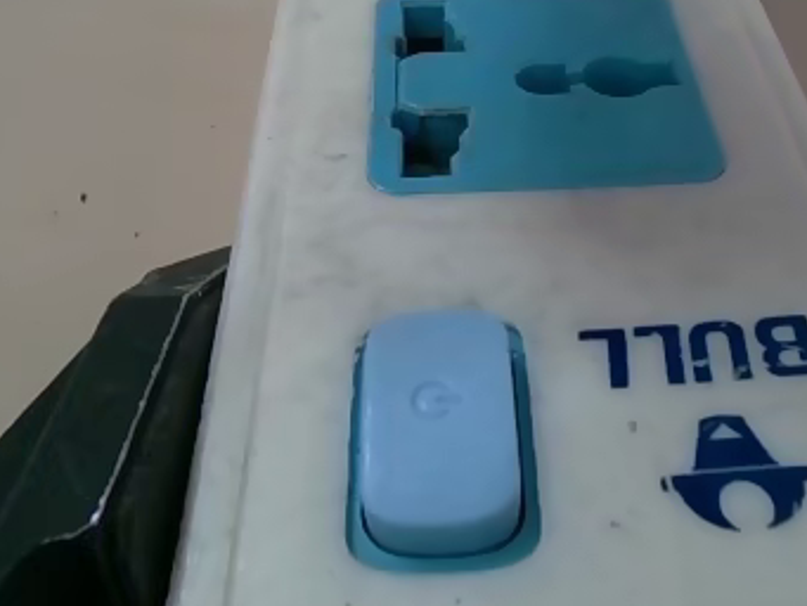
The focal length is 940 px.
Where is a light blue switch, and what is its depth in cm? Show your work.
Pixel: (434, 429)
Edge pixels: (431, 311), (443, 554)
Size in the image = √((443 − 431)² + (554 − 311)²) = 243 px
Actual size ≈ 1.7 cm
Distance from the camera = focal length × actual size / size in the image = 940 × 1.7 / 243 = 6.6 cm
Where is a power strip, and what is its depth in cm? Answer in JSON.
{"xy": [536, 214], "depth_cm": 7.7}
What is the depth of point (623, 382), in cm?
6.8
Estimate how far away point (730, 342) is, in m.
0.07
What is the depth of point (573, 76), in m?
0.09
